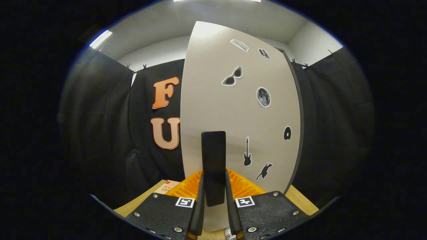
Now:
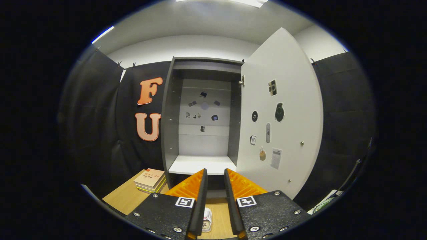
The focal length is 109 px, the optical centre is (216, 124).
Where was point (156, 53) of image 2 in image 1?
[168, 53]
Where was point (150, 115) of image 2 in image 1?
[168, 120]
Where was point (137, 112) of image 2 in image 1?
[153, 118]
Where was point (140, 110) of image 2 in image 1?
[156, 114]
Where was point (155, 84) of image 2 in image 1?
[171, 85]
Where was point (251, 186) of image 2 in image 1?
on the gripper
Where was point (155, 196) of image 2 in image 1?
on the gripper
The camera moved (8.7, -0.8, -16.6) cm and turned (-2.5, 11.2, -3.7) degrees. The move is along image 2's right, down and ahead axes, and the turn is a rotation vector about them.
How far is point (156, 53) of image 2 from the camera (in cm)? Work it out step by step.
Match in image 1: (168, 53)
Lens distortion: too large to triangulate
Depth by eye ≈ 92.3 cm
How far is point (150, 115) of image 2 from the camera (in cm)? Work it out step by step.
Match in image 1: (168, 120)
Lens distortion: too large to triangulate
Depth by eye ≈ 90.8 cm
